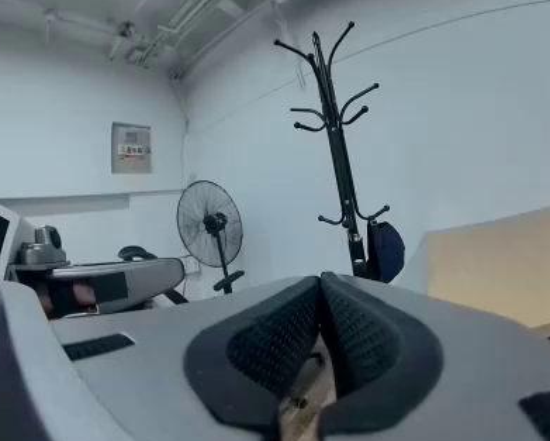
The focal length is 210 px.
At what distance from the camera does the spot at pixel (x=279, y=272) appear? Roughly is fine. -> 211 cm
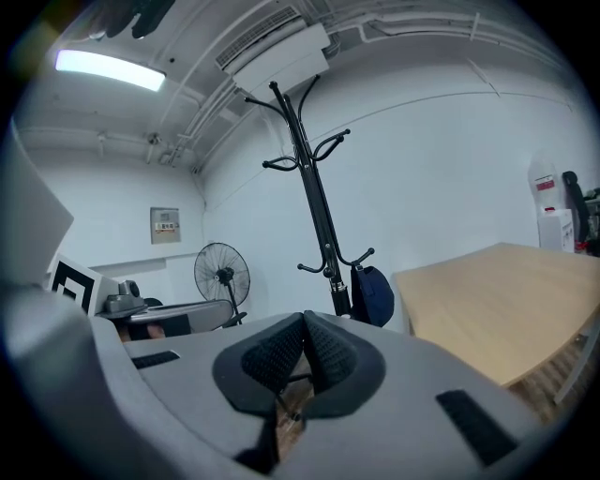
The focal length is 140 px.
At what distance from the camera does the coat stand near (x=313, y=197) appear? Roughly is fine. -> 42 cm
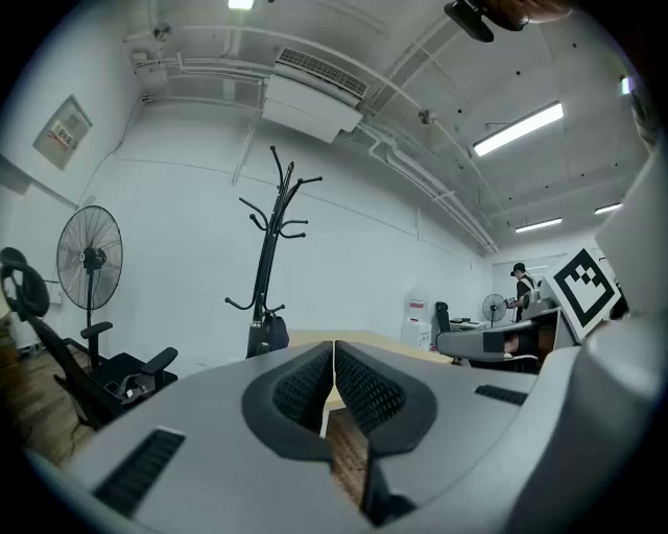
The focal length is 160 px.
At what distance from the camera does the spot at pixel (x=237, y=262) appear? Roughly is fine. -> 132 cm
